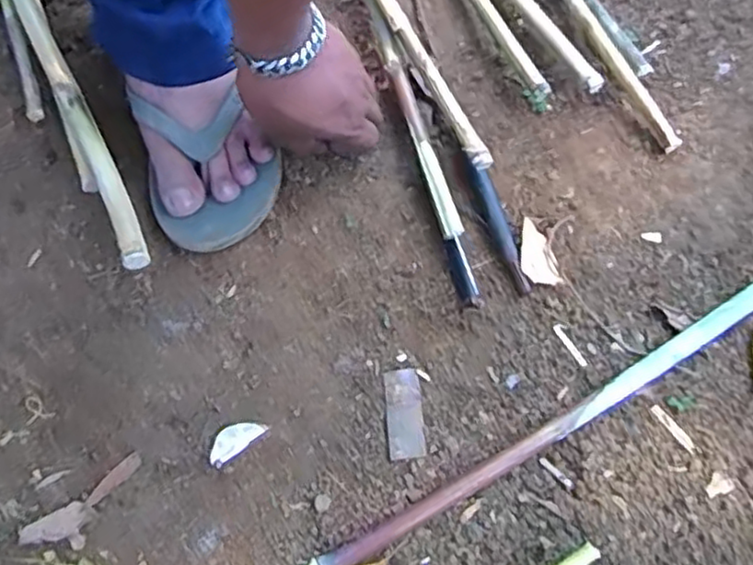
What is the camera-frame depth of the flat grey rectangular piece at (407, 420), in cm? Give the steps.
Edge pixels: (399, 369), (408, 459)
True size parallel to the image plane ≈ 6.7 cm
Apparent size = √((408 - 399)² + (459 - 369)²) = 90 px
Focal length ≈ 690 px
Depth = focal length · true size / apparent size = 690 · 6.7 / 90 = 51.4 cm
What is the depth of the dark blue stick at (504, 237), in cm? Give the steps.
Edge pixels: (476, 167), (524, 295)
True size parallel to the image plane ≈ 10.9 cm
Apparent size = √((524 - 476)² + (295 - 167)²) = 137 px
Depth = focal length · true size / apparent size = 690 · 10.9 / 137 = 54.9 cm
